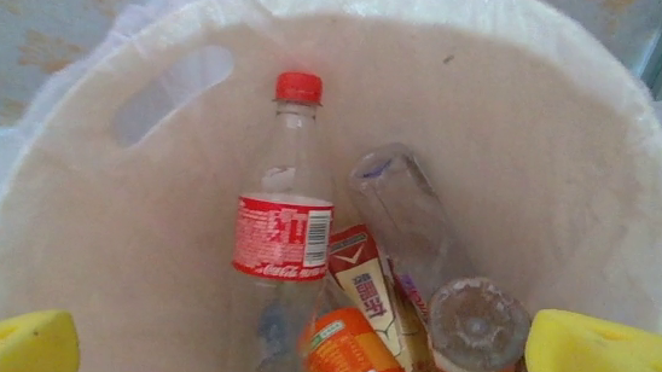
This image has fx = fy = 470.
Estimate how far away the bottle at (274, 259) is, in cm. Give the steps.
Real size: about 5.7 cm
Edges: (234, 256), (326, 265)
Size in pixels = sqrt((326 - 234)^2 + (265 - 256)^2) = 92 px
Depth = focal length * real size / size in pixels = 470 * 5.7 / 92 = 29.1 cm
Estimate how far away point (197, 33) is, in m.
0.27
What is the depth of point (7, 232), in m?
0.20
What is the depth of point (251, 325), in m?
0.29
